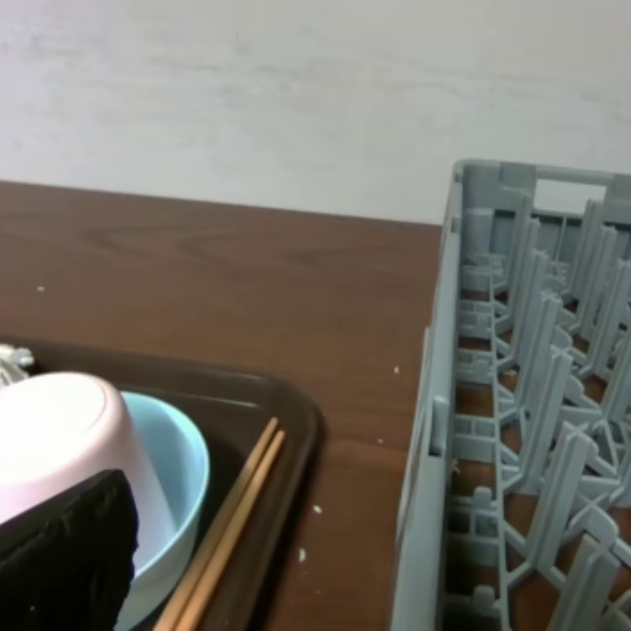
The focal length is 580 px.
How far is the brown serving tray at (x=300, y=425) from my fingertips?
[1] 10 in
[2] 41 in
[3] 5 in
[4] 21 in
1

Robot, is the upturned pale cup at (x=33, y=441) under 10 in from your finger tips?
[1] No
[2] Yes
2

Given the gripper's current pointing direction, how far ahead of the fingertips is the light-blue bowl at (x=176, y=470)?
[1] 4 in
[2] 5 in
2

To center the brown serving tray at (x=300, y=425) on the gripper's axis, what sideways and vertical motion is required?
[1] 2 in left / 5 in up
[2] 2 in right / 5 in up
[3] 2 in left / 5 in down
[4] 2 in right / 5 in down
3

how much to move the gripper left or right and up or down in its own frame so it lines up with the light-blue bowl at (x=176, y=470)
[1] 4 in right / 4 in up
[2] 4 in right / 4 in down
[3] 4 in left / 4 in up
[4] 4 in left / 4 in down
4

